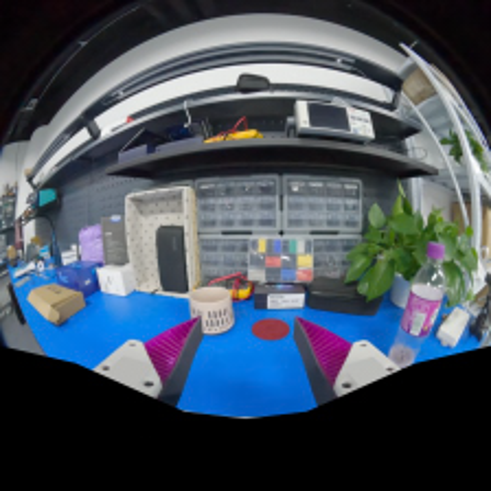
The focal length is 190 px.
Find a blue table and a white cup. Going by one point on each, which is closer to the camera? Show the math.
Blue table: at (231, 378), depth: about 26.6 cm
White cup: at (213, 310), depth: about 37.2 cm
Compare the depths: 26.6 < 37.2
Closer to the camera: blue table
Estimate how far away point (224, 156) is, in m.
0.562
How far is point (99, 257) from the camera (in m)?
0.635
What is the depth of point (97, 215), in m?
0.891
